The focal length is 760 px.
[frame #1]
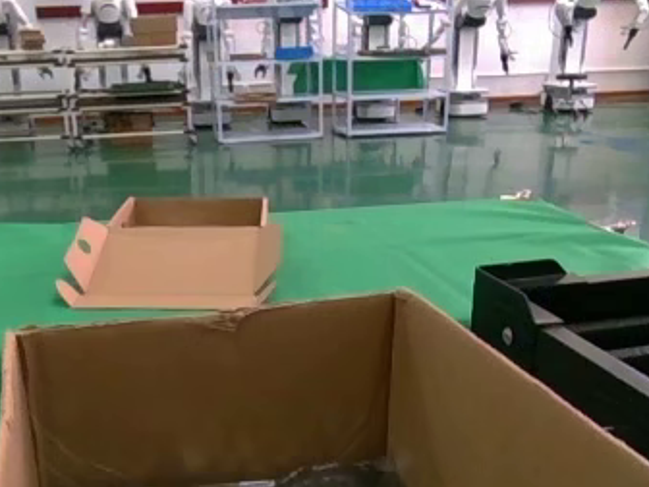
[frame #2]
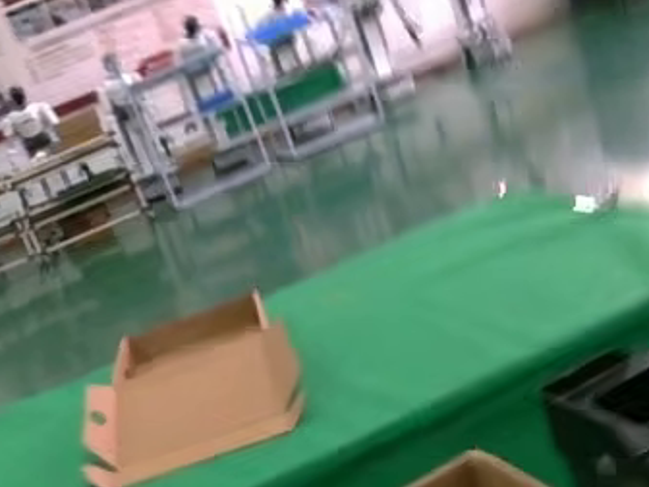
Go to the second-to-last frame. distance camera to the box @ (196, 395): 44.9 centimetres
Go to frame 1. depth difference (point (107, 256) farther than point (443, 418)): 64.8 centimetres
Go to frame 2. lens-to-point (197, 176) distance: 781.8 centimetres
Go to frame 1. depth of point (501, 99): 941.0 centimetres
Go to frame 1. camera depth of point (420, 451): 46.3 centimetres
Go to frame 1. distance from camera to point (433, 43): 798.9 centimetres
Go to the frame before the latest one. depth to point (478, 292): 51.4 centimetres
